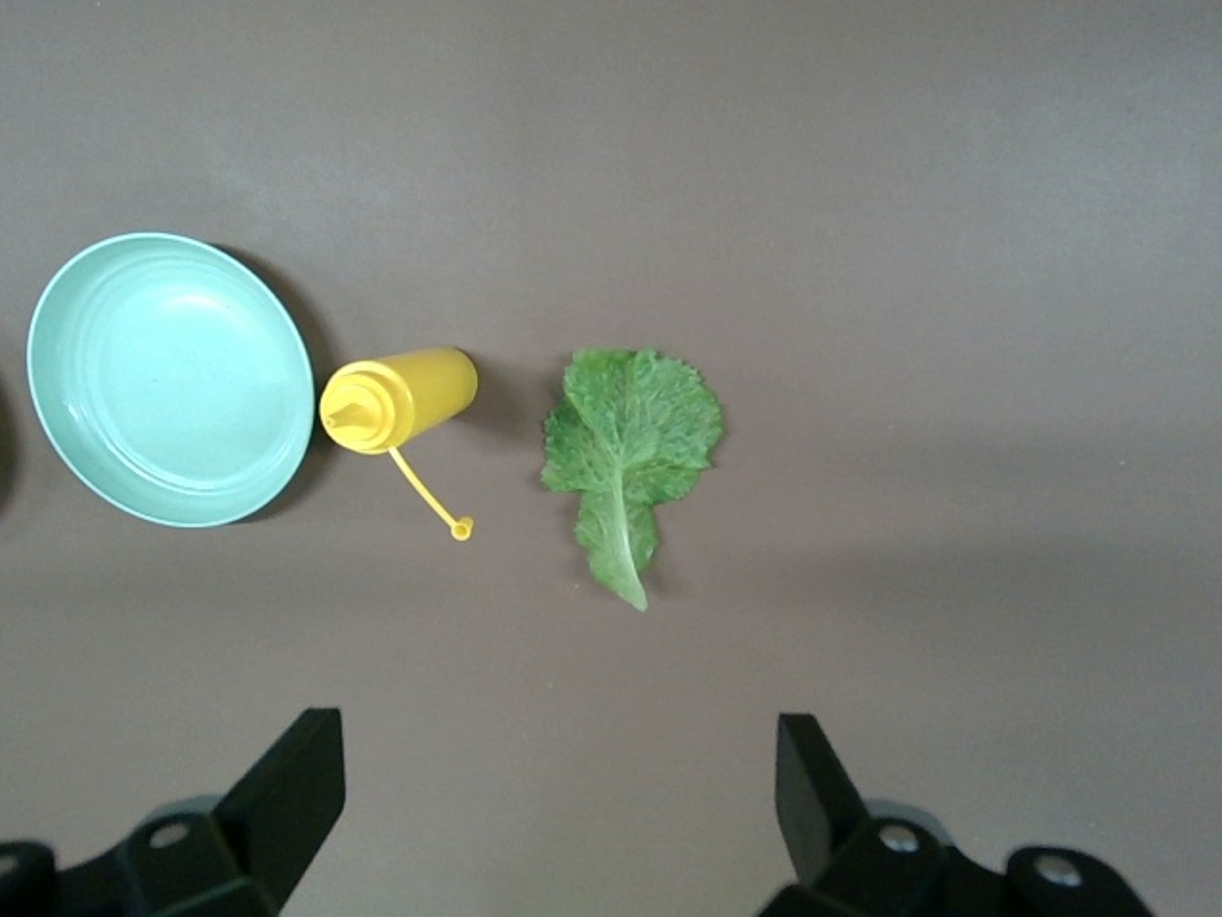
The mint-green plate width, in inches? Just the number.
Answer: 7.7
Give me the range from the camera to the mint-green plate. Use inches. Just the number.
Answer: 20.2
